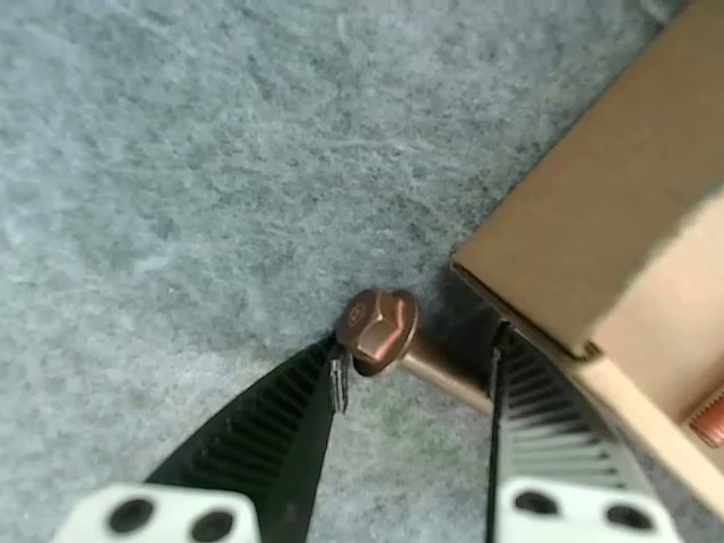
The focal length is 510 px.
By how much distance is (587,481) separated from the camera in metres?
0.079

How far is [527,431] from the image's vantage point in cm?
9.0

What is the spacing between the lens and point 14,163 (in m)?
0.095

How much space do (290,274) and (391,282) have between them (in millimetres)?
23

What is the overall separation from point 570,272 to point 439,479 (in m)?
0.074

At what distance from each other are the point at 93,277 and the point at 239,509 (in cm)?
5.8

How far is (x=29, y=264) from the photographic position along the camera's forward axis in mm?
101

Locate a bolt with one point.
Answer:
(379, 326)

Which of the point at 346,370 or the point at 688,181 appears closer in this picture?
the point at 688,181

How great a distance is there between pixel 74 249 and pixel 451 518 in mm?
115

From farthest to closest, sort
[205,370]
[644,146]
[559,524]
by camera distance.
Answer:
[205,370]
[644,146]
[559,524]

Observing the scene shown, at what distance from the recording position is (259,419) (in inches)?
3.88

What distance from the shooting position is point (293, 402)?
0.104 metres

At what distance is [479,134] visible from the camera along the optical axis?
0.113 metres

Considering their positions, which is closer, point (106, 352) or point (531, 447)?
point (531, 447)

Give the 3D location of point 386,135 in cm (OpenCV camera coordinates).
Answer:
(0.5, -2.9, 10.8)

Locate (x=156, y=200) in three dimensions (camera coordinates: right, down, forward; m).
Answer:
(-0.041, -0.014, 0.102)

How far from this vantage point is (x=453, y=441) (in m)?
0.133
